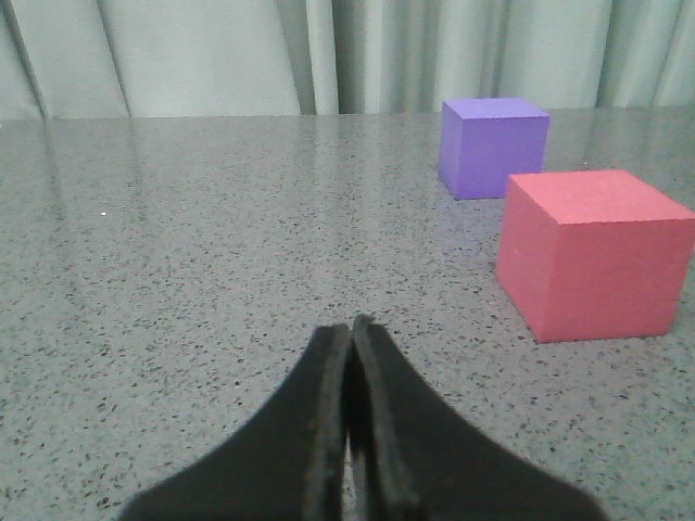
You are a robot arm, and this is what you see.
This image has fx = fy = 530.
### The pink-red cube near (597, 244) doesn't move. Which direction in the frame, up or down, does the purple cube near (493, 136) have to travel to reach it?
down

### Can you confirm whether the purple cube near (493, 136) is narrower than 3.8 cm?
nope

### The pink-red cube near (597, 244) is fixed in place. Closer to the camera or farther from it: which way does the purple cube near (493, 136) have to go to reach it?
closer

